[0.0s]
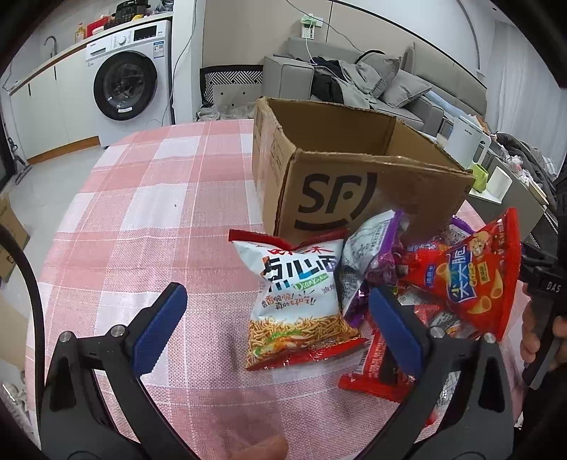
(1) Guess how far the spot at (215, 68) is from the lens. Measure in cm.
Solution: 181.4
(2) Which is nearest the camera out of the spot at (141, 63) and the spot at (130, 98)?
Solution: spot at (141, 63)
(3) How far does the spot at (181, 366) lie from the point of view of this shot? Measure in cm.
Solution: 13.2
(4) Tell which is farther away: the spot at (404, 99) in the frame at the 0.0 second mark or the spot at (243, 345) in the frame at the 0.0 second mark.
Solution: spot at (404, 99) in the frame at the 0.0 second mark
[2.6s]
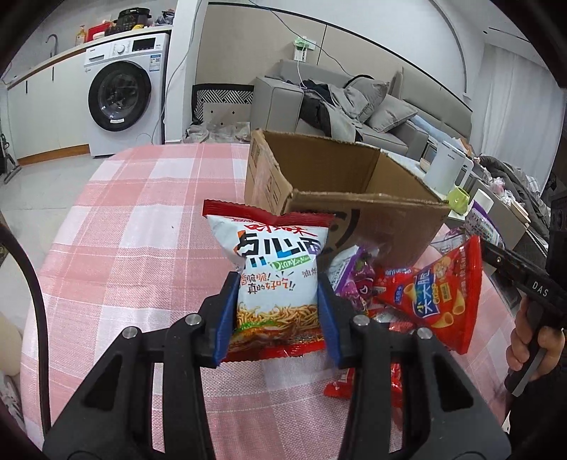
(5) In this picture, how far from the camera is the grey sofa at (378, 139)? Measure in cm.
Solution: 171.9
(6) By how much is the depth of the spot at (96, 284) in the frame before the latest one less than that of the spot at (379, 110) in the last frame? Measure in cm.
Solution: 170.9
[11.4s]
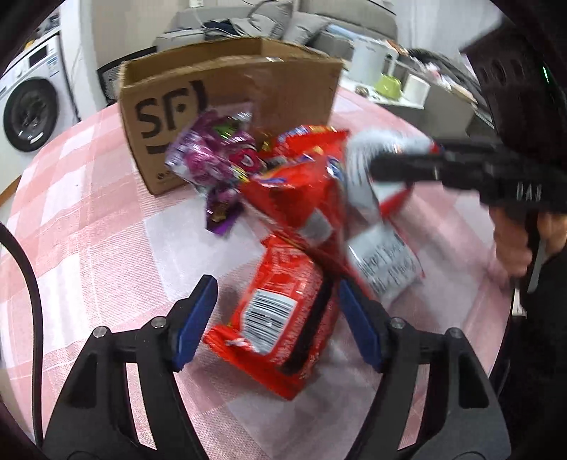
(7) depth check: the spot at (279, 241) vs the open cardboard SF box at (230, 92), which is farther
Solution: open cardboard SF box at (230, 92)
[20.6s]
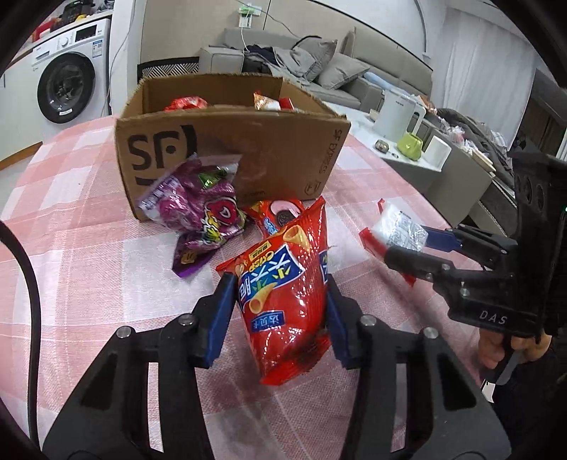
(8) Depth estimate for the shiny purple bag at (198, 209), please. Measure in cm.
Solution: 15.9
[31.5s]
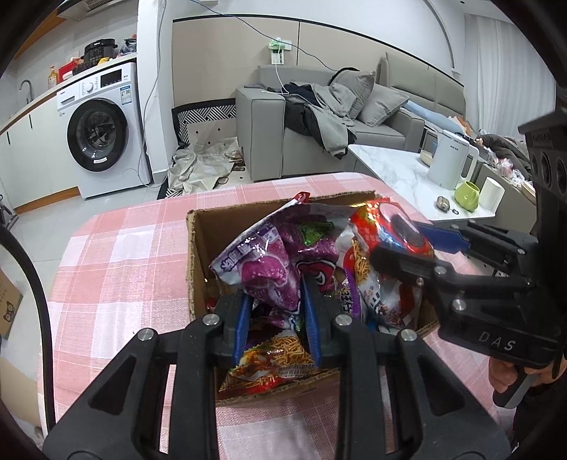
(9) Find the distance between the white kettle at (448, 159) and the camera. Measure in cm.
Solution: 84.6
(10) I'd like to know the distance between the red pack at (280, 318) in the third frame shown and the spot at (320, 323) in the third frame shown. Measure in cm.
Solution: 2.7
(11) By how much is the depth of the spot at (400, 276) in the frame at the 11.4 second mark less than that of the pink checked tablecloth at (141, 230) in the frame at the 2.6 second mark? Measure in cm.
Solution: 11.6
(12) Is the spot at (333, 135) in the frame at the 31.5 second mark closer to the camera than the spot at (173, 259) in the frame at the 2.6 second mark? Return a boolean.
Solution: false
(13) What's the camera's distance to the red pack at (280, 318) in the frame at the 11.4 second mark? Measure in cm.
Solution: 10.6
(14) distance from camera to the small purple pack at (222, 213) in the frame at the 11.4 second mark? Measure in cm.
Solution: 18.1
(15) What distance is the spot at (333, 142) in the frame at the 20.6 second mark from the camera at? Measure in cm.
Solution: 21.0
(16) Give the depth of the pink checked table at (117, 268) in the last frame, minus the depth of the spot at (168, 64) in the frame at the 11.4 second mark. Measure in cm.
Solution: 8.5
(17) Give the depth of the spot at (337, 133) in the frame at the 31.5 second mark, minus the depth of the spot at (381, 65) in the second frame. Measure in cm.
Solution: -51.1
